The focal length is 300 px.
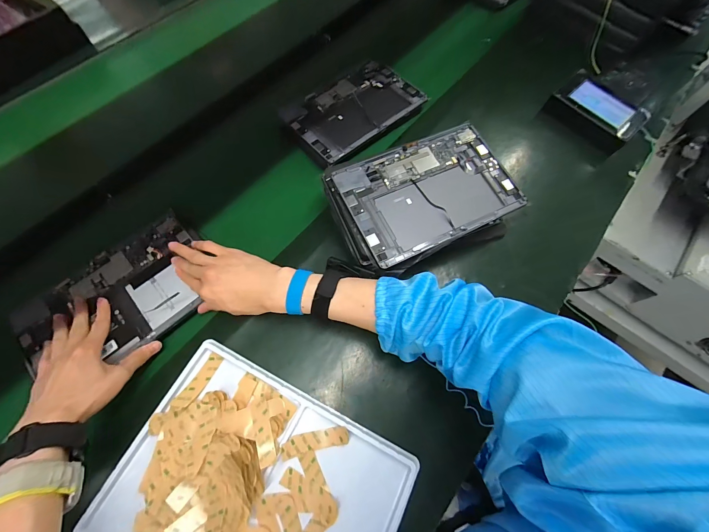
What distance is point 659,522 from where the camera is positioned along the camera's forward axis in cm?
16.6

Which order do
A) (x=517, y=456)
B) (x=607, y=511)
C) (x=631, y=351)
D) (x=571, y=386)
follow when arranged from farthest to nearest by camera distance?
(x=631, y=351) → (x=517, y=456) → (x=571, y=386) → (x=607, y=511)

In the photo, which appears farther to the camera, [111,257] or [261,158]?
[261,158]

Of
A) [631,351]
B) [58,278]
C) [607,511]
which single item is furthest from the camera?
[631,351]

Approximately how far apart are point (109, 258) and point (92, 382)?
20.0cm

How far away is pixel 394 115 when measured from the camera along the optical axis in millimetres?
578

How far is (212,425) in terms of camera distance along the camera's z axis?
0.374 m

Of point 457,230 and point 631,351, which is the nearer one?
point 457,230

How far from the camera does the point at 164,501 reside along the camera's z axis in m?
0.334

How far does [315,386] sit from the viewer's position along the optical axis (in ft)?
1.341

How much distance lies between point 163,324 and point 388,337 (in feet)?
1.028

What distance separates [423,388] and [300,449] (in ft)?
0.594

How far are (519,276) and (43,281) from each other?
2.353 ft

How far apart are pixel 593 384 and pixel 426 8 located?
124.6cm

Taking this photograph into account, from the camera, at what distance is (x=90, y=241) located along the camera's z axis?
50.0 centimetres

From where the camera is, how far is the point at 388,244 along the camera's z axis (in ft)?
1.373

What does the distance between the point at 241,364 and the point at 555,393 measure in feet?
1.165

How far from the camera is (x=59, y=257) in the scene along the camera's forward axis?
471mm

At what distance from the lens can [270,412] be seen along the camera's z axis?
15.06 inches

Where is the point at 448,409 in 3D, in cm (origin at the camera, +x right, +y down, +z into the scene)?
(12.8, 19.6, 41.1)

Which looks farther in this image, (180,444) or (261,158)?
(261,158)

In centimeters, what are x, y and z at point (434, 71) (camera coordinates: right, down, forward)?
(18.6, -45.2, 69.8)

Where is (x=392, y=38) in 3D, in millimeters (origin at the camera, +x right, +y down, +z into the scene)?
(139, -826, 1091)
